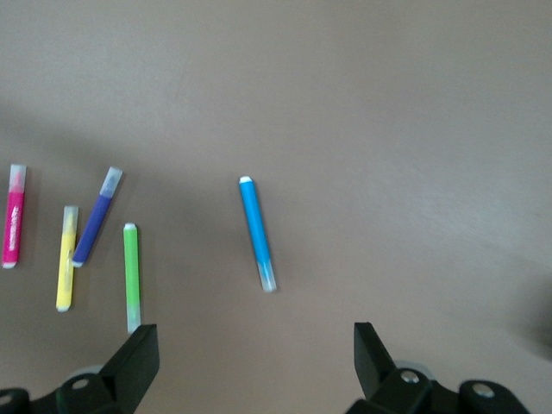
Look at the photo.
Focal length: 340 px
**Question:** Rotate the picture 90 degrees clockwise. Does the blue marker at pixel 246,183 end up below or above the pink marker at pixel 15,194?
**Answer:** below

**Question:** Is it accurate to tell a viewer of this photo that the pink marker at pixel 15,194 sits on the right side of the blue marker at pixel 246,183?
**Answer:** no

